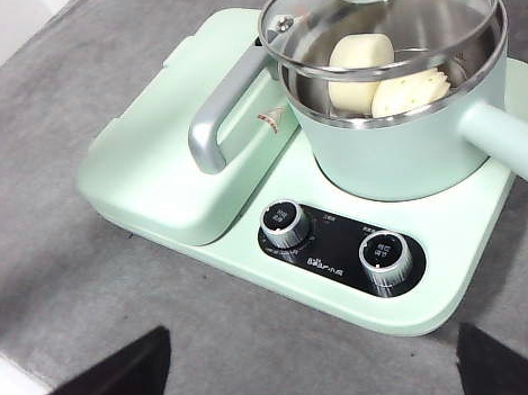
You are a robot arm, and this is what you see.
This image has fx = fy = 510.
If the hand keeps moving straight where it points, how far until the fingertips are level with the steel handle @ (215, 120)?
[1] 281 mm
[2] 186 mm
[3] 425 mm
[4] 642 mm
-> 1
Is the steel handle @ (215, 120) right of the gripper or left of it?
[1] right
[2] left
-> 2
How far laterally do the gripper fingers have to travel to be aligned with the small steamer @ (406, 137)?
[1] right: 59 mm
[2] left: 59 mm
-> 1
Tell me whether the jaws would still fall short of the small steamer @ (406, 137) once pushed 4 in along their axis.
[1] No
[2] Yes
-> 2
